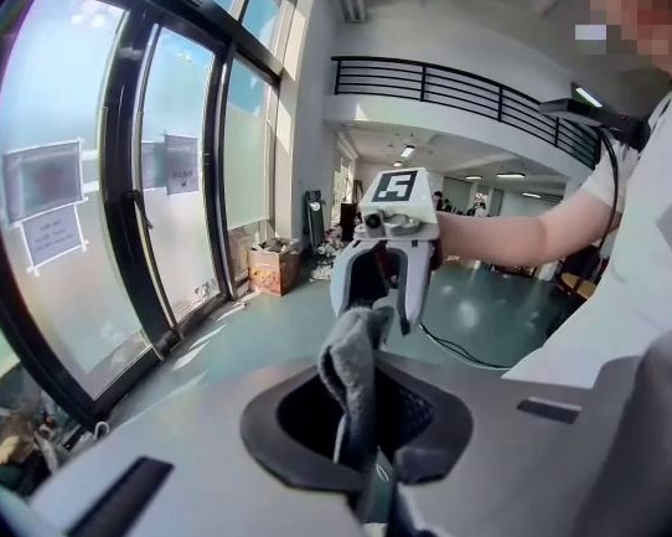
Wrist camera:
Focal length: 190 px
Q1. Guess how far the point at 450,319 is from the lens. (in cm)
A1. The estimated depth of the point at 450,319 from the camera is 187.2 centimetres.

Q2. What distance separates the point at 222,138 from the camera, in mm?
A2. Relative to the camera, the point at 222,138 sits at a depth of 1258 millimetres.

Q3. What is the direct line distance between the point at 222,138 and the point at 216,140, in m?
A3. The 3D distance between the point at 222,138 and the point at 216,140 comes to 0.066 metres.

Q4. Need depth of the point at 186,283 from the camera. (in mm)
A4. Seen from the camera, the point at 186,283 lies at a depth of 1328 millimetres.

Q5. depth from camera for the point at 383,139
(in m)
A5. From the lens, the point at 383,139 is about 4.106 metres away.

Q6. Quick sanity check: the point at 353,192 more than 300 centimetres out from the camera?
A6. Yes.

